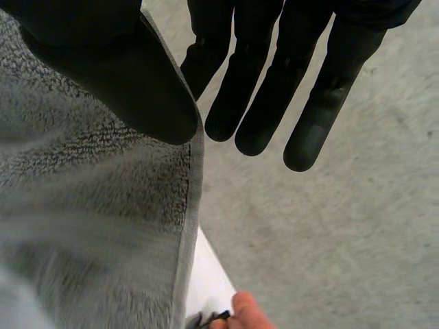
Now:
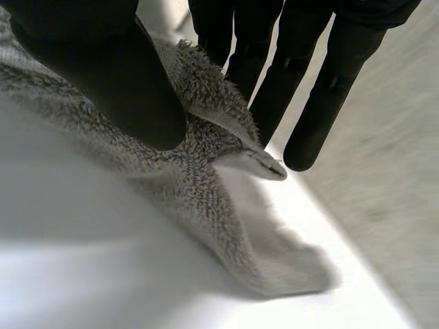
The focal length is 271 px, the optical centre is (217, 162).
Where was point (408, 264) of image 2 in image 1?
[214, 218]
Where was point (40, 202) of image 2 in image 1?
out of view
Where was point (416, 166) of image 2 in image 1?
[228, 161]
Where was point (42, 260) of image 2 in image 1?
out of view
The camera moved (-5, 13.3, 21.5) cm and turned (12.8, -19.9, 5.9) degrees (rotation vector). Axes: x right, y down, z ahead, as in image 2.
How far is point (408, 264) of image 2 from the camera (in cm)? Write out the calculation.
Same point in image 1: (214, 218)
Lens distortion: small
Corrected for the turn = (214, 218) rotated by (-12.8, 19.9, -5.9) degrees = (326, 287)
Parallax in x = 326 − 408 = -82 px
Pixels from centre = 326 − 217 = 109 px
Depth = (focal length × move right − pixels from centre × move ahead) / parallax = (271 × (-5) − 109 × 21.5) / (-82) = (-1355 − 2343.5) / (-82) = -3698.5 / (-82) = 45.1 cm
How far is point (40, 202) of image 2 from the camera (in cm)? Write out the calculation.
Same point in image 1: out of view, so can't triangulate
Depth ≈ 16.5 cm
